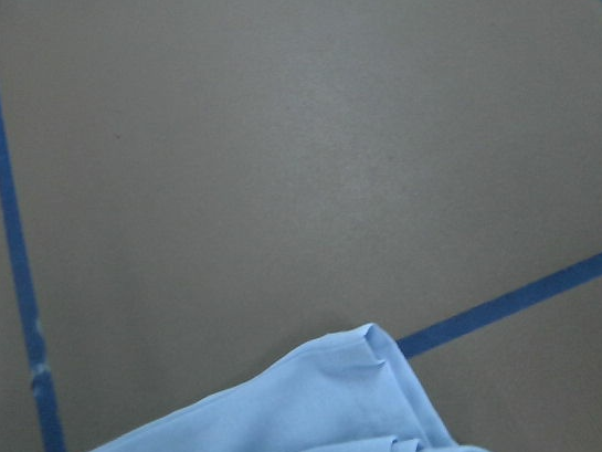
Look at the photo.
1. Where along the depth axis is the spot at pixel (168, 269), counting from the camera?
0.274 meters
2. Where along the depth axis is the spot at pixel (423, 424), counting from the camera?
0.230 meters
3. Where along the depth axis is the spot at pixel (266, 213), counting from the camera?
0.285 meters
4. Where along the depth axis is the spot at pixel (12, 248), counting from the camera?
0.288 meters
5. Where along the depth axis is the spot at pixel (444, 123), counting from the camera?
0.303 meters
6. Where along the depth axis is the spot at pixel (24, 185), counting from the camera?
0.308 meters
